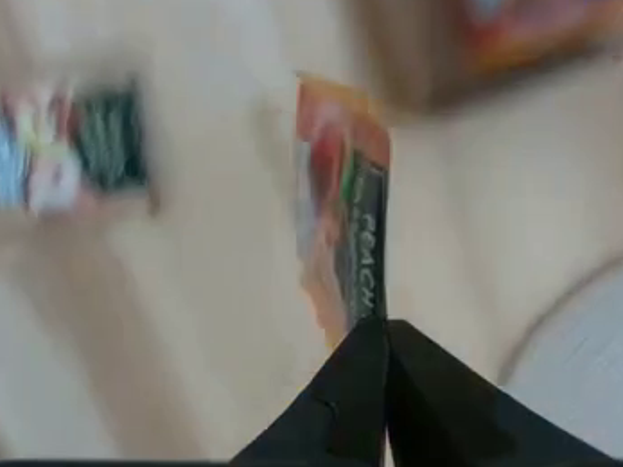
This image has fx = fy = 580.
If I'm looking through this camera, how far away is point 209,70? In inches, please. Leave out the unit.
9.4
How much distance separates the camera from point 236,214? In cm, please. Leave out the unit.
25.0
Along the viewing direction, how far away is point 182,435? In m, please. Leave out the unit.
0.266
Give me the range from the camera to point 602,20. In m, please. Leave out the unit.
0.182
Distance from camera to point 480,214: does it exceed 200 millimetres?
yes
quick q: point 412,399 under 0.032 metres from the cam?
no
